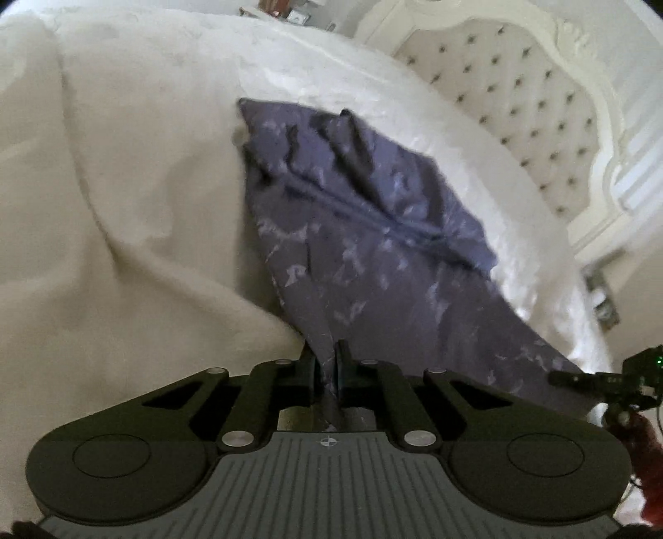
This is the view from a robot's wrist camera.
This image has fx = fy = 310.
Tell me the distance between the tufted cream headboard at (517, 90) and the cream bedspread at (124, 208).
Around 157.6 cm.
I'd like the distance from the camera to the tufted cream headboard at (517, 90).
Around 106.2 cm.
Is it the case that the spot at pixel (385, 323) is closer to the camera than the cream bedspread at (124, 208)? Answer yes or no.
No.
